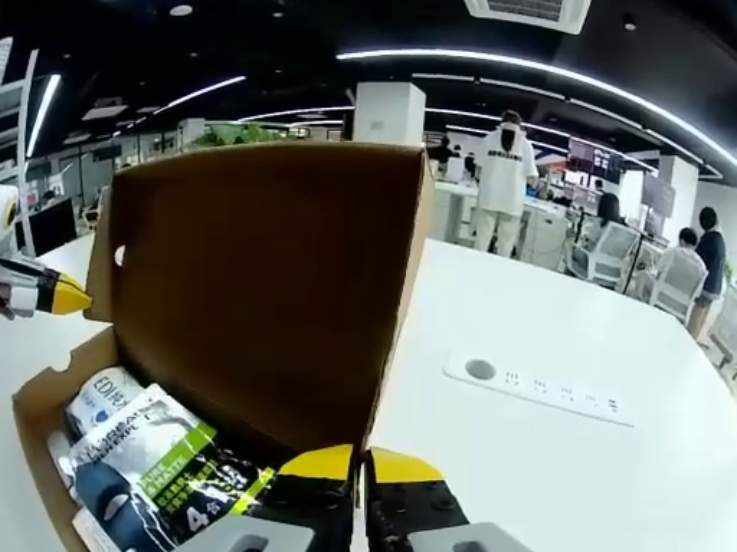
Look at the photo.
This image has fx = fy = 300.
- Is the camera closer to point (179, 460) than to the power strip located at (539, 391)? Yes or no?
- Yes.
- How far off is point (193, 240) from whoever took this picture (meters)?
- 0.17 m.
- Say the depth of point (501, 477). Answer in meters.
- 0.21 m.
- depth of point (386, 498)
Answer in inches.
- 3 in.
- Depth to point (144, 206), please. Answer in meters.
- 0.19 m.
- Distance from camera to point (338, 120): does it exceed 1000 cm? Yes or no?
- No.
